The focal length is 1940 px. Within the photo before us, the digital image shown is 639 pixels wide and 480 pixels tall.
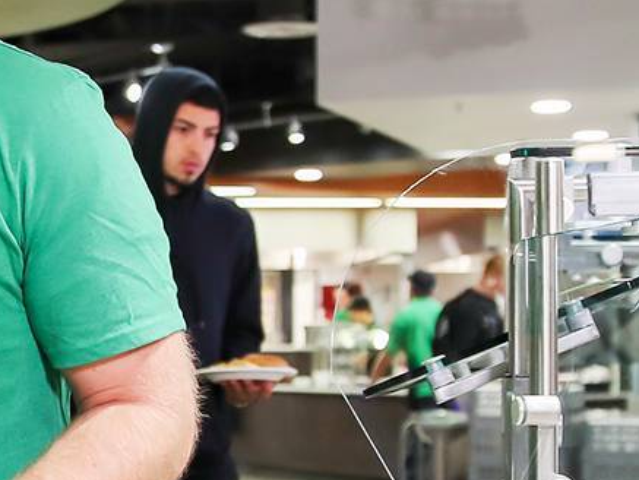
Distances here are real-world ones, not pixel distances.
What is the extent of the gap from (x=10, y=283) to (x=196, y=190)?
283cm

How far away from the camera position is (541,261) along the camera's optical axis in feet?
6.67

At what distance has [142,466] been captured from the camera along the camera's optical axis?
147 centimetres

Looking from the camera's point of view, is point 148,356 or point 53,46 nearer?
point 148,356

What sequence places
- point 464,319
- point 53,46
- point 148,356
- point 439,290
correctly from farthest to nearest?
point 53,46
point 439,290
point 464,319
point 148,356

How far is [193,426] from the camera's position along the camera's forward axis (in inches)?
60.7

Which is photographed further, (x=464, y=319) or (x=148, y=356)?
(x=464, y=319)

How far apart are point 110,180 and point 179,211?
9.14 ft

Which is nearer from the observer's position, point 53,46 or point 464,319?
point 464,319

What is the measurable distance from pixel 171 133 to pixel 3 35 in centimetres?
627

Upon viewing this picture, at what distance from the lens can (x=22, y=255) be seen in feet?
4.91

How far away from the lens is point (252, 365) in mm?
4034

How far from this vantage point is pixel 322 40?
33.1ft

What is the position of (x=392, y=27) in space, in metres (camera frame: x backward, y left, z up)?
(-9.98, -0.35, 1.07)

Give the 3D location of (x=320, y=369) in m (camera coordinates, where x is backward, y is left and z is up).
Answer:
(-14.90, 0.00, -0.97)

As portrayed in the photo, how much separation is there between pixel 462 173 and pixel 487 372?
0.24m

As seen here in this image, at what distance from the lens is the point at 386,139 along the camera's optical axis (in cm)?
1829

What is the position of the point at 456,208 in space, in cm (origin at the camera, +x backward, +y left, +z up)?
(-263, -17, 4)

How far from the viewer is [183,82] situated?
163 inches

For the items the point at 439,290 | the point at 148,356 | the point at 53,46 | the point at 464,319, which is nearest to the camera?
the point at 148,356

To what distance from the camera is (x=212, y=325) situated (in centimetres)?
435

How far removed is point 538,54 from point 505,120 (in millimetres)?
1320

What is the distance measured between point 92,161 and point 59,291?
0.11 m
